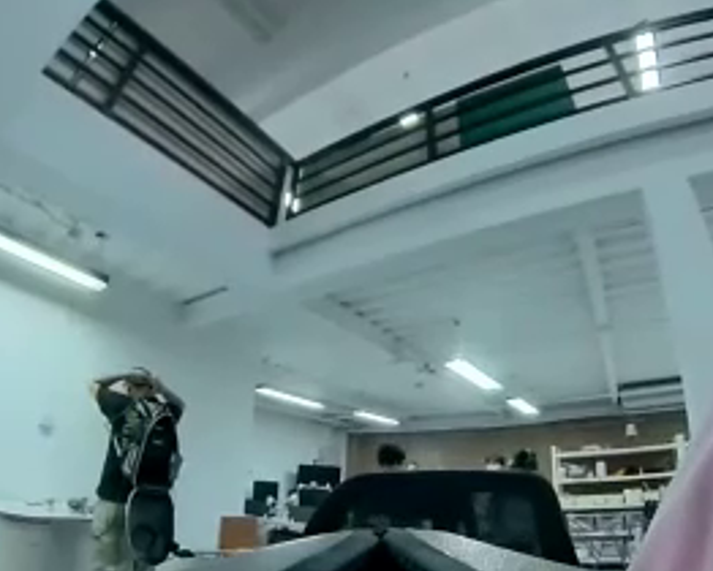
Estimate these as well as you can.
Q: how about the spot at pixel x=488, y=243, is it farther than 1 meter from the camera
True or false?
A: true
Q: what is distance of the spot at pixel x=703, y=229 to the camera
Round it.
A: 1.5 meters
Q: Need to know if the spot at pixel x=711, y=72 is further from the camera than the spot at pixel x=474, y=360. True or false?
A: false
